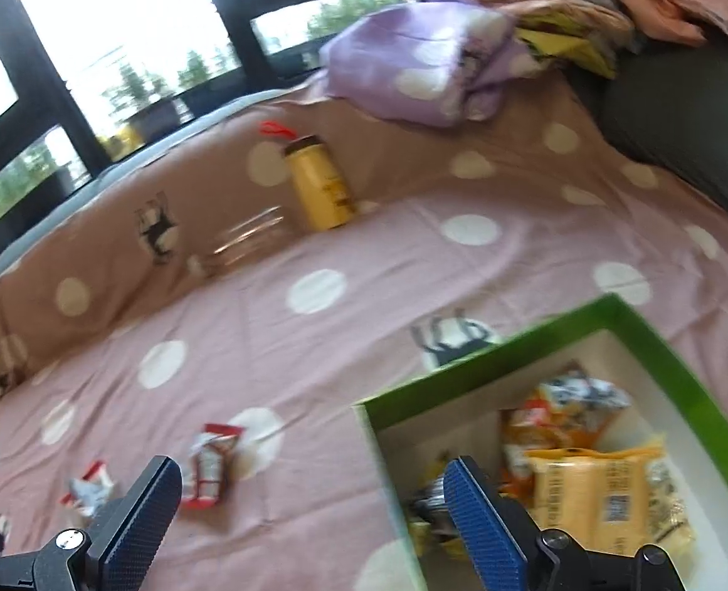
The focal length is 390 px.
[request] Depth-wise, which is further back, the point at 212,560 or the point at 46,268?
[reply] The point at 46,268 sits farther back.
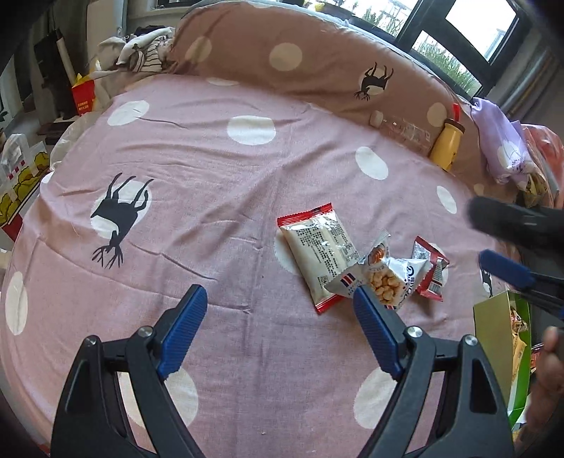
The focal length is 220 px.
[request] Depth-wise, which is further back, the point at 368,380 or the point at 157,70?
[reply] The point at 157,70 sits farther back.
